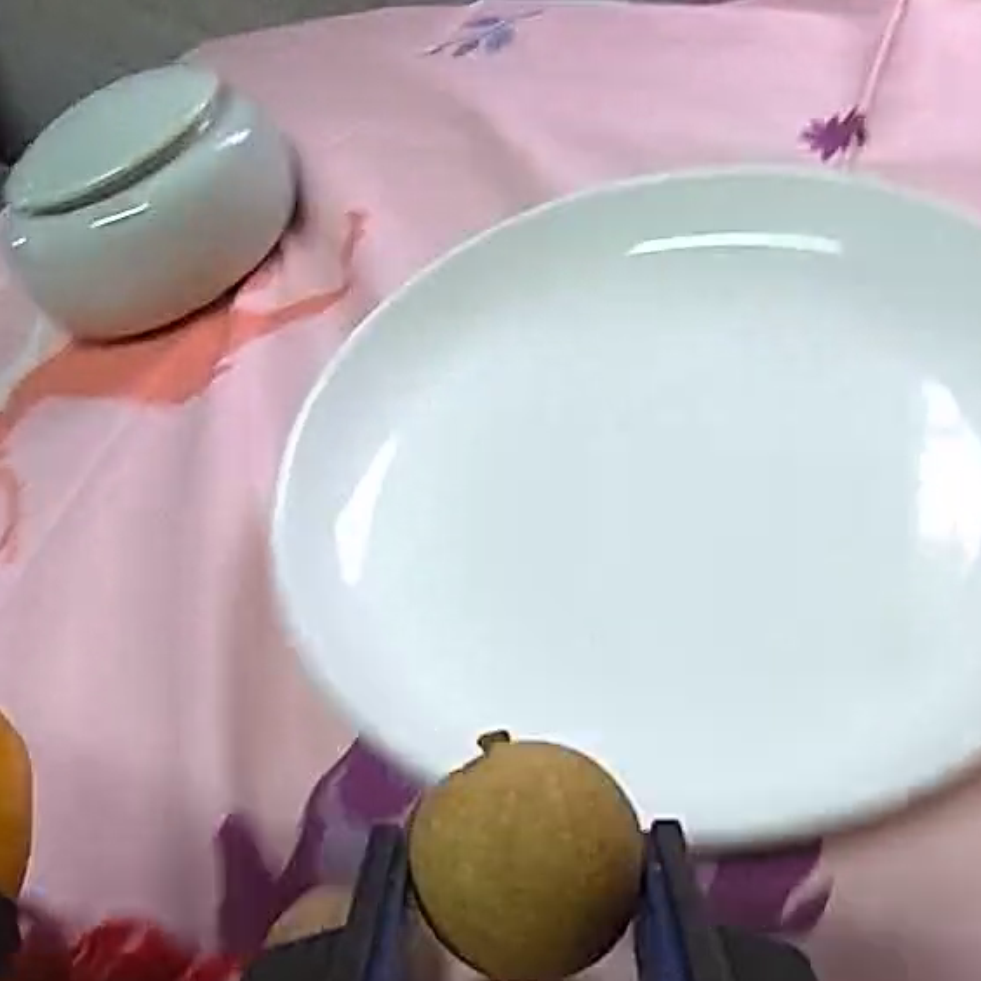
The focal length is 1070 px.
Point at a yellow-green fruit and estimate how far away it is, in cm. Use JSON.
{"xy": [522, 844], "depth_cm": 10.5}
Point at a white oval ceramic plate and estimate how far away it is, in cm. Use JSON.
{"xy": [754, 491], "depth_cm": 31.4}
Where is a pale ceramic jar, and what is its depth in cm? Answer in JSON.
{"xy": [155, 192], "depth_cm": 40.5}
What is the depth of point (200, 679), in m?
0.318
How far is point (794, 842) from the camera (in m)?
0.252
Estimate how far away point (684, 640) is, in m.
0.289
